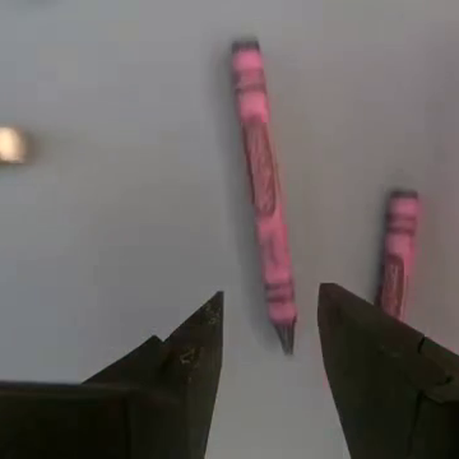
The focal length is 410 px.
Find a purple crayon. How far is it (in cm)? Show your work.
Location: (247, 59)
Edge pixels: (244, 41), (288, 353)
Size in pixels = √((288 - 244)² + (353 - 41)²) = 315 px
Real size ≈ 9.7 cm
Distance from the camera = focal length × real size / size in pixels = 410 × 9.7 / 315 = 12.6 cm
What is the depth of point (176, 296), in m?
0.123
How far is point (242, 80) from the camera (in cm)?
12.0
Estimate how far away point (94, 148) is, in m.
0.114
